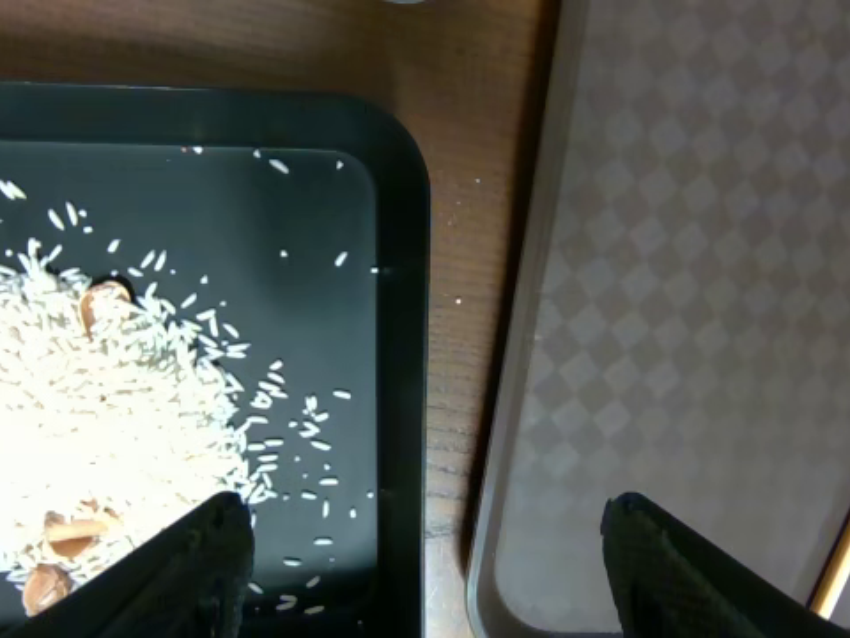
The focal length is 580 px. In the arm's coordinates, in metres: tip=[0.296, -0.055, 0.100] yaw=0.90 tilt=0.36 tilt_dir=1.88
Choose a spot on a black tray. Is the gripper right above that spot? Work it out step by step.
Black tray: at (92, 144)
Where the gripper would land: (360, 370)
Gap right in the image ≈ -0.078 m
Gap up in the image ≈ 0.073 m
Image right, in the arm's axes = (cos(yaw), sin(yaw)) = (cos(0.90), sin(0.90)) = (0.622, 0.783)
Image up, in the arm's axes = (-sin(yaw), cos(yaw)) = (-0.783, 0.622)
Move = gap right * image right + gap up * image up = -0.078 * (0.622, 0.783) + 0.073 * (-0.783, 0.622) = (-0.106, -0.016) m
New position = tip + move = (0.296, -0.055) + (-0.106, -0.016) = (0.190, -0.071) m
Distance to move = sqrt((-0.106)^2 + (-0.016)^2) = 0.107 m
Lined up (within 0.02 m)? 0.107 >= 0.02, so no
